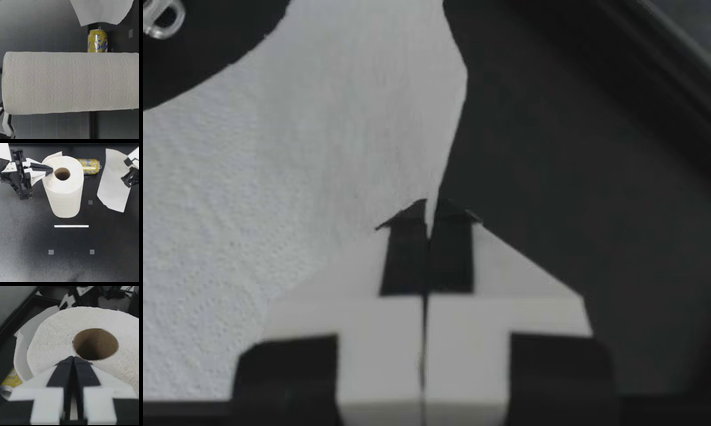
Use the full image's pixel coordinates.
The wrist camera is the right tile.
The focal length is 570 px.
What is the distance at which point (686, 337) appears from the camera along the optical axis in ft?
0.926

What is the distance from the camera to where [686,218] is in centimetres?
30.1

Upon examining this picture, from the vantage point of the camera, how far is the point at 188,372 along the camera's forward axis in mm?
202

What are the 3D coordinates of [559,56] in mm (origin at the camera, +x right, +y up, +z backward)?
(72, 88, -300)

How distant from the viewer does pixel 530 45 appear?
0.965ft

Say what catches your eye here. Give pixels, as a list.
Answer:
- sheet [276, 223]

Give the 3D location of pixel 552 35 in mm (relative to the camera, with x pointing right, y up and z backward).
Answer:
(68, 99, -299)

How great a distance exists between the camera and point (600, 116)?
299 millimetres

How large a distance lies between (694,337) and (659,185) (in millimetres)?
80

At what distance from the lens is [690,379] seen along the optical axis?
27.7cm

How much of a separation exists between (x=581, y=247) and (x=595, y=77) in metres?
0.096

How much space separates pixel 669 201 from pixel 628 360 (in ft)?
0.296

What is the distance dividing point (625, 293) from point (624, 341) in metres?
0.024

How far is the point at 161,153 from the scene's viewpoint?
0.214 metres

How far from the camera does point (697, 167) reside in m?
0.310

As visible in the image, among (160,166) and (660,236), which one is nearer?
(160,166)
